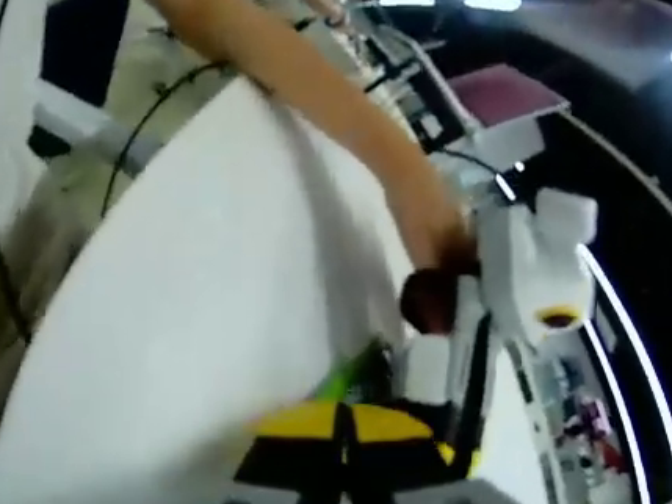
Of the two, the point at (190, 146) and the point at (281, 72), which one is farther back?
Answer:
point at (281, 72)
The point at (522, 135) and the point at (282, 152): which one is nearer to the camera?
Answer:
point at (282, 152)
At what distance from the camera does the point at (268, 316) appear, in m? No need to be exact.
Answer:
0.14
